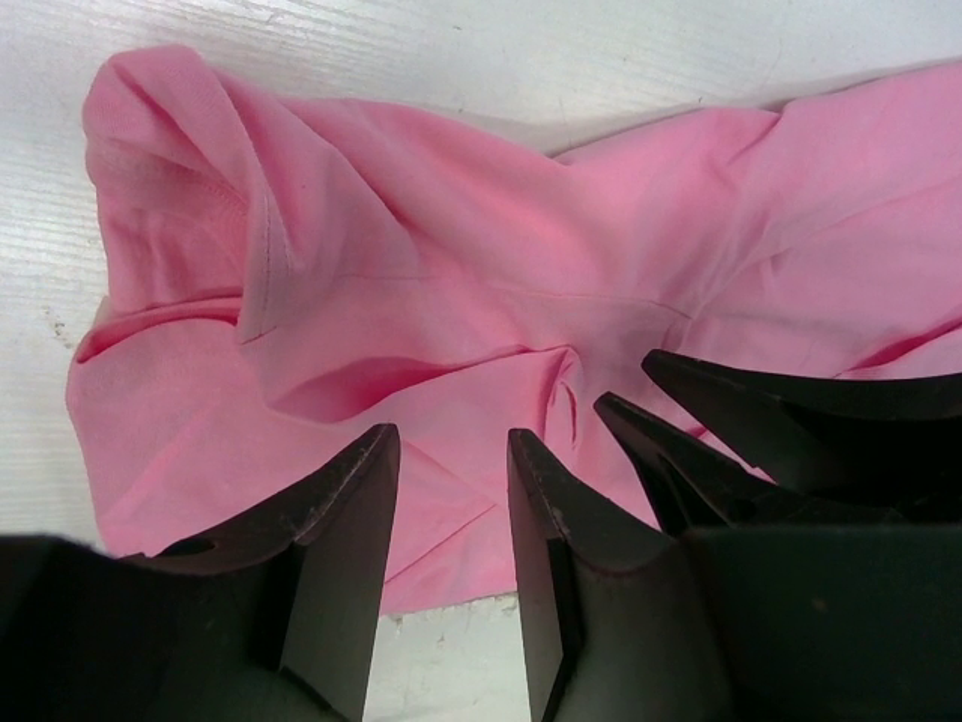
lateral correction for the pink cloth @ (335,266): 1.7 in to the left
